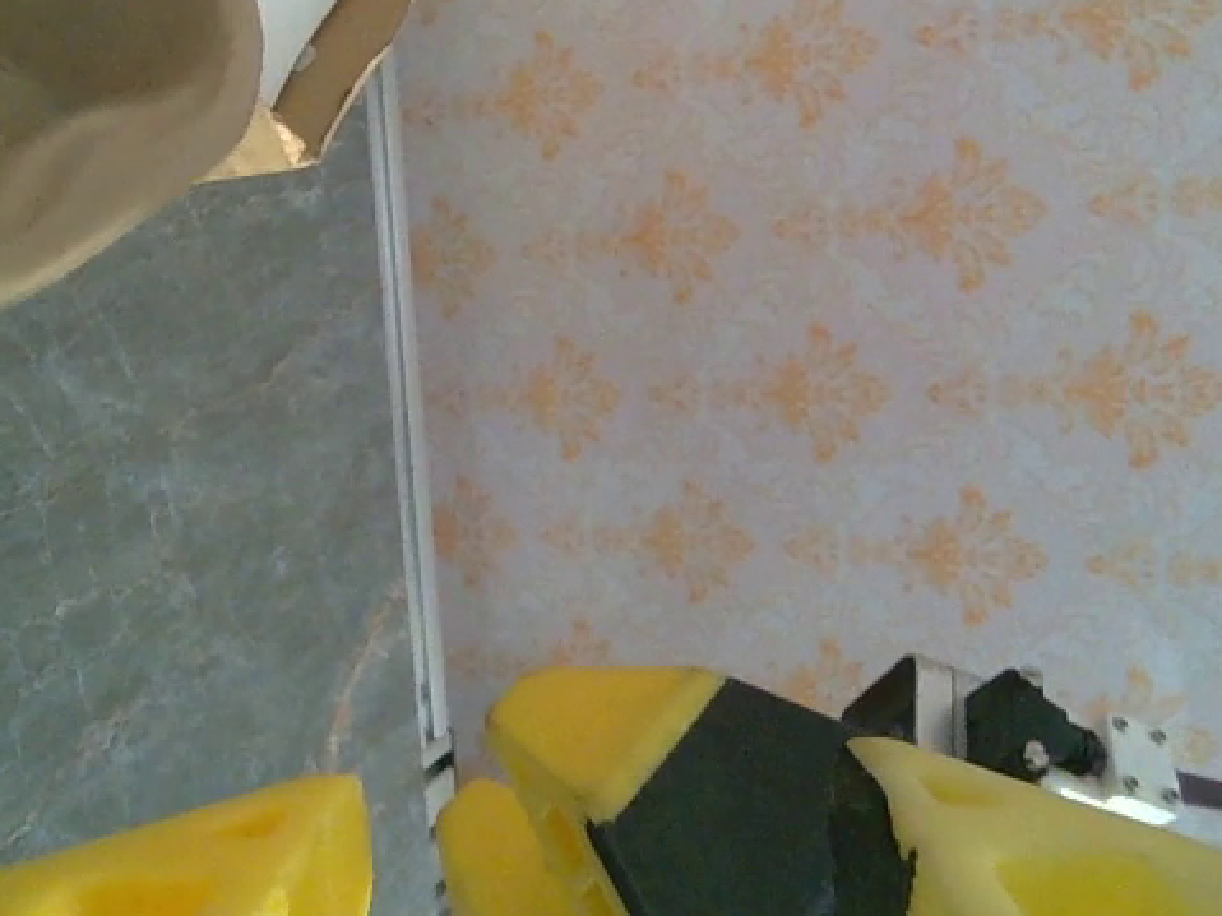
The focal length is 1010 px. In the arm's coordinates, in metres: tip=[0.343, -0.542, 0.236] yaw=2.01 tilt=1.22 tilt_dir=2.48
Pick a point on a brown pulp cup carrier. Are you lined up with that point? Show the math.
Brown pulp cup carrier: pixel (21, 36)
Spot straight below the gripper: left of the picture
Error right in the picture ≈ 0.055 m
Error up in the picture ≈ 0.115 m
Picture right, in the arm's axes = (cos(yaw), sin(yaw)) = (cos(2.01), sin(2.01)) = (-0.425, 0.905)
Picture up, in the arm's axes = (-sin(yaw), cos(yaw)) = (-0.905, -0.425)
Move = error right × picture right + error up × picture up = 0.055 × (-0.425, 0.905) + 0.115 × (-0.905, -0.425) = (-0.127, 0.001) m
Target = tip + move = (0.343, -0.542) + (-0.127, 0.001) = (0.216, -0.541) m
Length of the move = √((-0.127)² + 0.001²) = 0.127 m
Lined up (within 0.02 m)? 0.127 ≥ 0.02, so no
